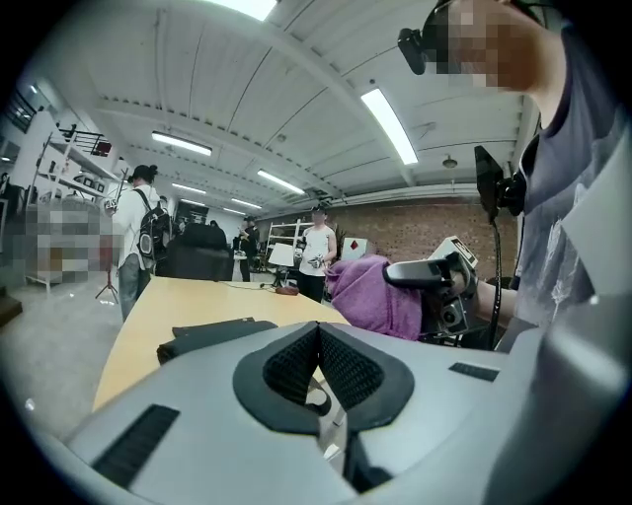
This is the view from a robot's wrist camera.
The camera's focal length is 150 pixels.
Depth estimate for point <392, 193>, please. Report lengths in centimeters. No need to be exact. Estimated at 278 cm.
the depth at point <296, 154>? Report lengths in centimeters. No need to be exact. The camera is 263 cm from point <296, 154>.
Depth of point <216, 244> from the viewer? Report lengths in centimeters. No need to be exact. Estimated at 104 cm.
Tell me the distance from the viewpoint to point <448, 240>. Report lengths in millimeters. 192 mm.
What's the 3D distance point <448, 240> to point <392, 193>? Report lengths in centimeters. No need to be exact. 314 cm
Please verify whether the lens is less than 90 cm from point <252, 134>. No.
